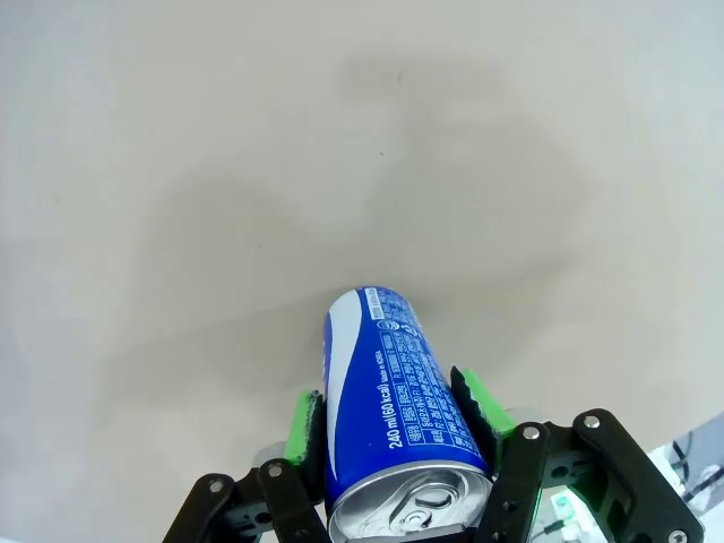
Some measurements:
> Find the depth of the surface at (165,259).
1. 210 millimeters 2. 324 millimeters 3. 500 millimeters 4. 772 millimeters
1
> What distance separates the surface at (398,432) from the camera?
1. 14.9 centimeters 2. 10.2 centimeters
2
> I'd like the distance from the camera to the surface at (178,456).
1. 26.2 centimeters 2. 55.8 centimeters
1
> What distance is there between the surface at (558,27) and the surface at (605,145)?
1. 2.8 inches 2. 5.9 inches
1
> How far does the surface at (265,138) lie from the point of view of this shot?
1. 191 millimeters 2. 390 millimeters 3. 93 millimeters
1
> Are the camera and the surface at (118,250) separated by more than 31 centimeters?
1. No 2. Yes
1
